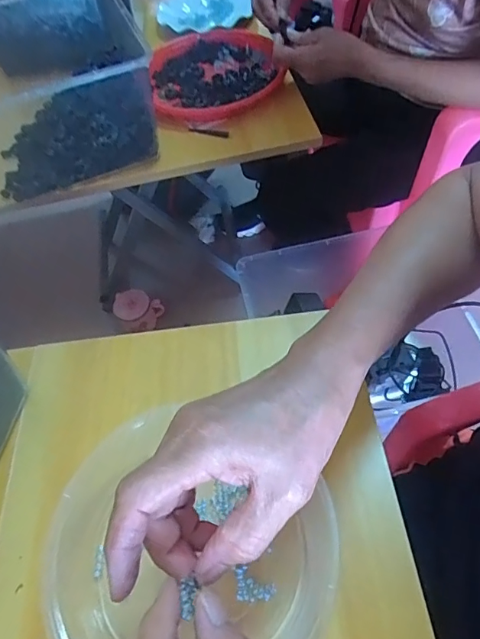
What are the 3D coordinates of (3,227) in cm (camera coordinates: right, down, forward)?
(-60.9, -23.7, 122.3)

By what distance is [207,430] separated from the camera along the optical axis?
220 millimetres

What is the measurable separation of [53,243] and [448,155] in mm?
1002

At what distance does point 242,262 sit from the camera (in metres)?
0.732

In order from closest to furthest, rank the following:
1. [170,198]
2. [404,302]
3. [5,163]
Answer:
1. [404,302]
2. [5,163]
3. [170,198]

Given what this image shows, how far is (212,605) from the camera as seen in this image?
0.738 feet

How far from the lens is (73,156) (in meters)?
0.655

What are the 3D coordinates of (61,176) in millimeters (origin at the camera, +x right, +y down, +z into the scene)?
(-244, -196, 645)

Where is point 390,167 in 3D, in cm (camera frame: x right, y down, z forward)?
(26.2, -26.3, 79.5)

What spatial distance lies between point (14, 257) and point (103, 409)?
3.349 ft

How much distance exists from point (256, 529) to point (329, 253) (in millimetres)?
569

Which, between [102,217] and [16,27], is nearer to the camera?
[16,27]

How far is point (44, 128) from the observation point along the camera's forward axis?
71.2cm

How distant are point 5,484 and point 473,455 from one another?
1.347 feet

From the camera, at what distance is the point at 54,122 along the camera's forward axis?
0.709 meters

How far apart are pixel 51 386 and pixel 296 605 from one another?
26.7 centimetres

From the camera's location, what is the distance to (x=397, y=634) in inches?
12.11

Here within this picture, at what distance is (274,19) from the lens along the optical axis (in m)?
0.677

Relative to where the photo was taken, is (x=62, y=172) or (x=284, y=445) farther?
(x=62, y=172)

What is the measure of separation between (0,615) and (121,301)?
743 mm

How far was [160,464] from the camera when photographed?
0.218 meters

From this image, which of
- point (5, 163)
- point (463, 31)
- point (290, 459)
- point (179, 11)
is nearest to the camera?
point (290, 459)

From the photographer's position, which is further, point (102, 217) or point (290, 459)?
point (102, 217)
